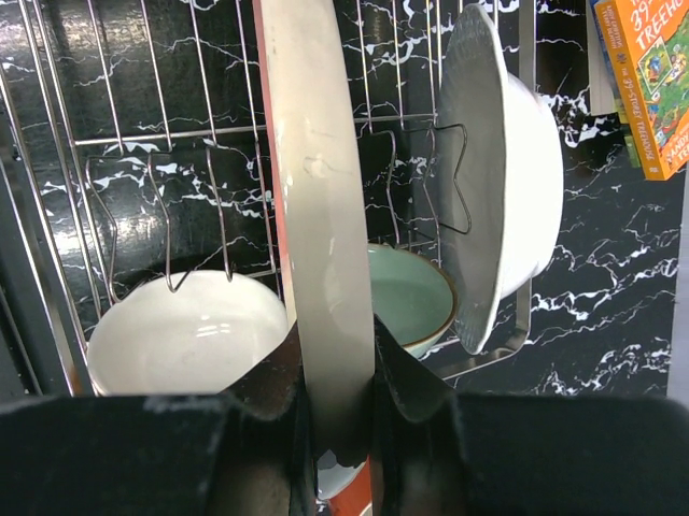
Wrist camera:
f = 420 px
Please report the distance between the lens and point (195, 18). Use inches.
11.7 in

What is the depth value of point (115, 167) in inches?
11.8 in

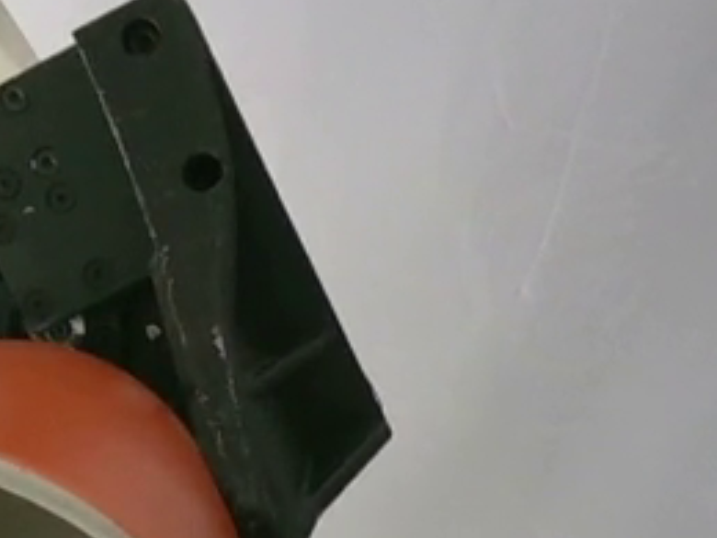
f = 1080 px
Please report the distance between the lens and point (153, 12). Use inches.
8.4 in

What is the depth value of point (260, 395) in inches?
7.4 in

